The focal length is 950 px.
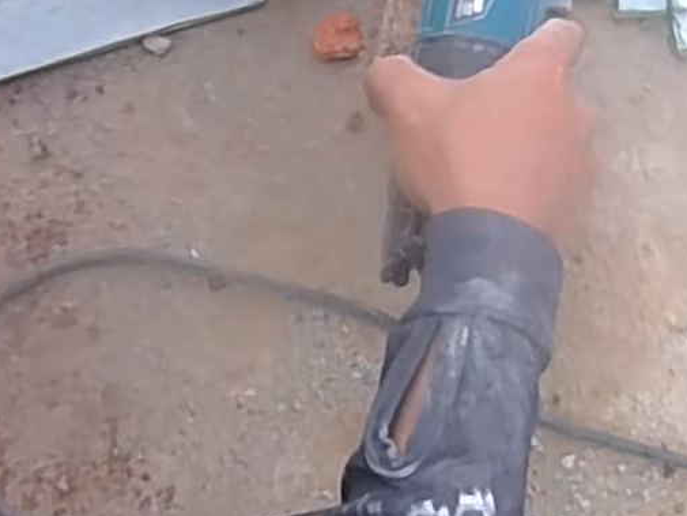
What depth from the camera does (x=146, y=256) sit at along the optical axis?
518 mm

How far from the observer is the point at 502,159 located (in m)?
0.34

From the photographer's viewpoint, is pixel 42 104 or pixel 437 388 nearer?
pixel 437 388

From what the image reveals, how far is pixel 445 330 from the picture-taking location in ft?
1.01

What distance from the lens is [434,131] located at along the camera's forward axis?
352 mm

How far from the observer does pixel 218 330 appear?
1.670 ft

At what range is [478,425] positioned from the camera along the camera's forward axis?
0.30m

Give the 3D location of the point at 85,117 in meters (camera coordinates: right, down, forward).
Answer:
(-0.140, -0.077, 0.532)

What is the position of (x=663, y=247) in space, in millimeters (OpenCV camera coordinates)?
(168, -5, 490)

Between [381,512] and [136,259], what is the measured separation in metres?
0.26

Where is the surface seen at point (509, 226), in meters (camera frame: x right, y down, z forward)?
(0.056, -0.011, 0.320)

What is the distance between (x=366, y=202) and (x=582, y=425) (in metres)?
0.16

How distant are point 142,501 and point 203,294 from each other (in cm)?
10.7

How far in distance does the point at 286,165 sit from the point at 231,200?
0.113 ft

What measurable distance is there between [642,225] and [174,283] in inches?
9.80

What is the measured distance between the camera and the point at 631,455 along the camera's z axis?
47.7cm

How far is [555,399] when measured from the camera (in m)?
0.49

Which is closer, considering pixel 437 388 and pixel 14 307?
pixel 437 388

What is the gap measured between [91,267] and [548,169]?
0.27 m

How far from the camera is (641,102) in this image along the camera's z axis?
50.2cm
